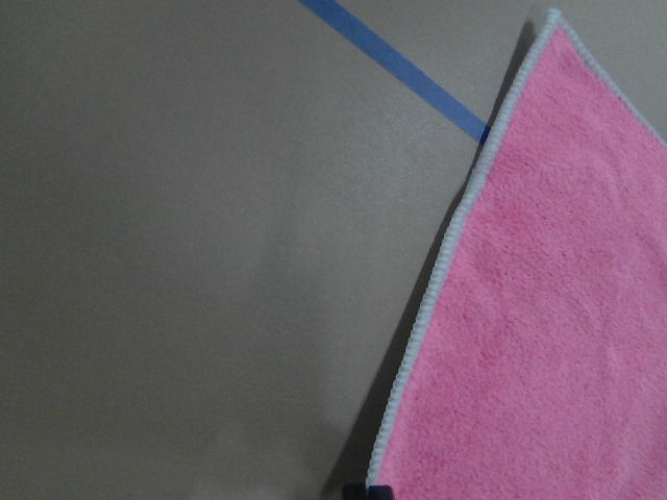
> what is distance of the surface at (214,456) to the camera
15.2 centimetres
> By what amount is the surface at (663,477) deeper than the surface at (339,158)?
6.5 centimetres
> What depth would a depth sensor at the camera report for the surface at (404,67)?
19.5 centimetres
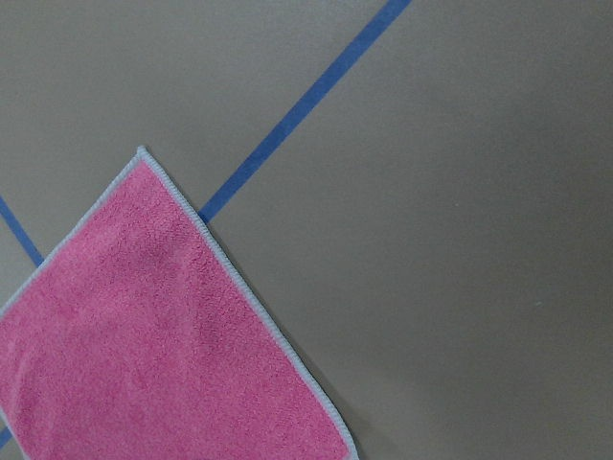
> what is distance of the surface at (507,26) to the camera
22.9 centimetres
> What depth would a depth sensor at the camera report for the surface at (355,164)?
25.7 centimetres
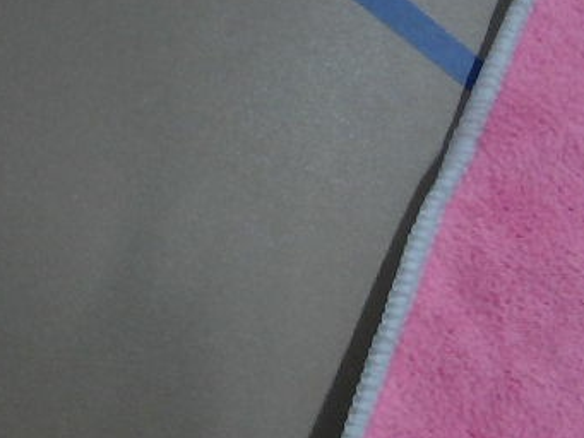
> what is distance of the surface at (141,236) to the camera
16.5 centimetres
> What depth would a depth sensor at the camera report for the surface at (399,396)?
18.9 centimetres
